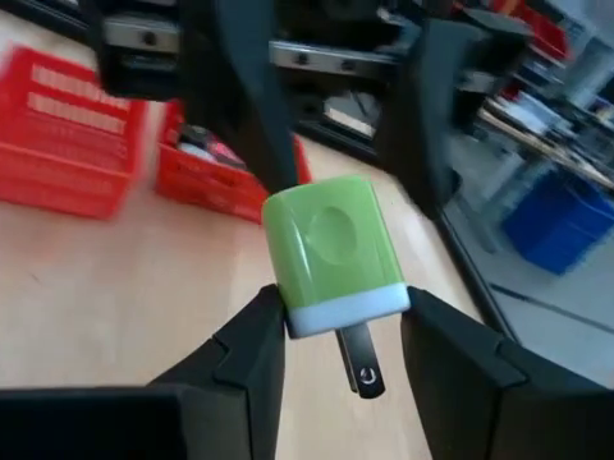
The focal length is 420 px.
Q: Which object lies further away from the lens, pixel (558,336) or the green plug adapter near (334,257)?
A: pixel (558,336)
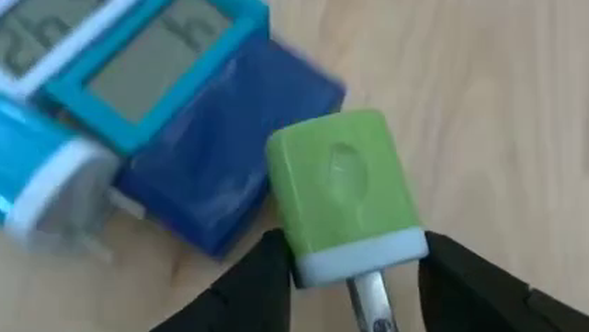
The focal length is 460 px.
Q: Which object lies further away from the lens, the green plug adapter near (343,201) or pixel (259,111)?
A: pixel (259,111)
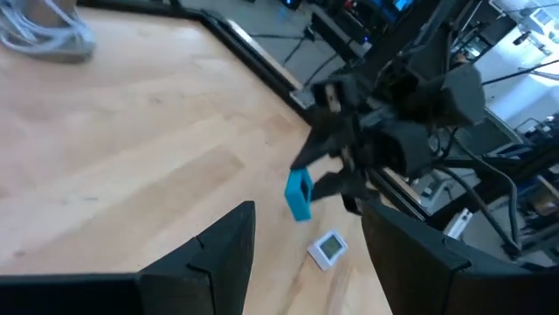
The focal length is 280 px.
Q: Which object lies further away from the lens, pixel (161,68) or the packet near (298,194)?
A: pixel (161,68)
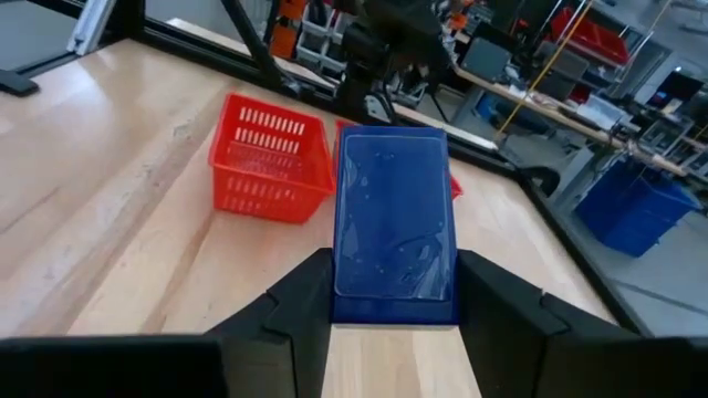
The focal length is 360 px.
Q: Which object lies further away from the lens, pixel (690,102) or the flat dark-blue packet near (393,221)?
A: pixel (690,102)
